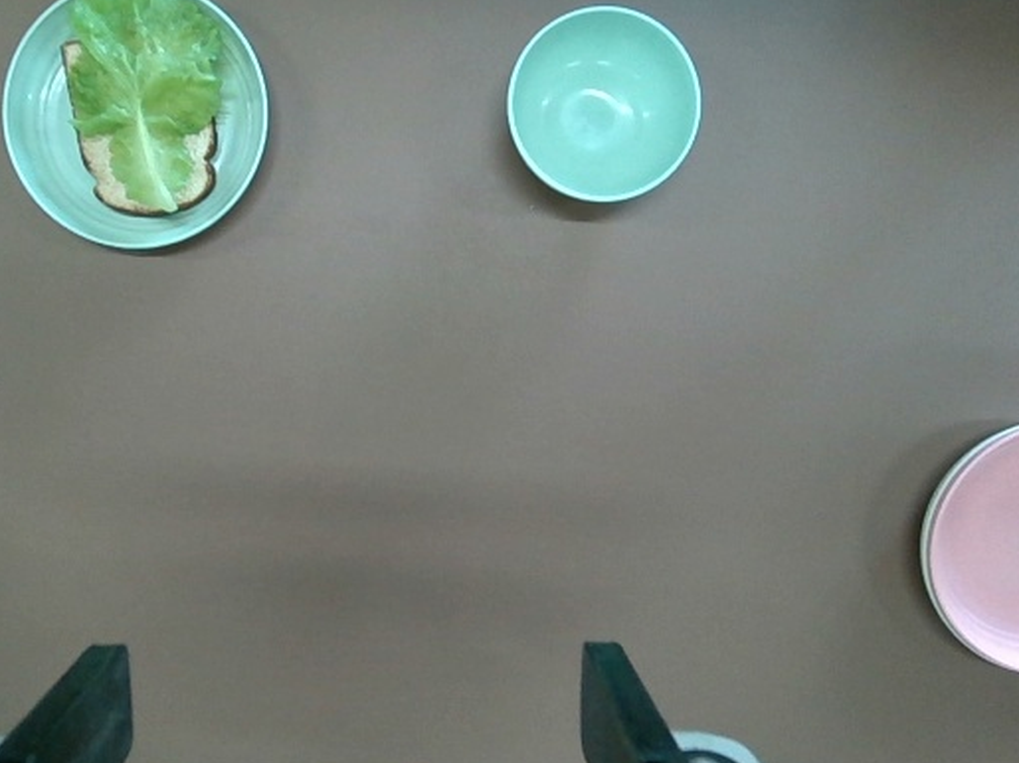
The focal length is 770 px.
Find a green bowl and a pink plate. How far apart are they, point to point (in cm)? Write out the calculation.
Green bowl: pixel (604, 84), depth ≈ 56.0 cm
Pink plate: pixel (978, 530), depth ≈ 57.8 cm
Difference across the image ≈ 44.1 cm
Depth difference = 57.8 − 56.0 = 1.8 cm
Distance = √(difference across the image² + depth difference²) = √(44.1² + 1.8²) = 44.1 cm
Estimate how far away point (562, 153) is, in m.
0.568
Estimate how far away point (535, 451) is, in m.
0.599
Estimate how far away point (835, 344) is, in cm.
58.9
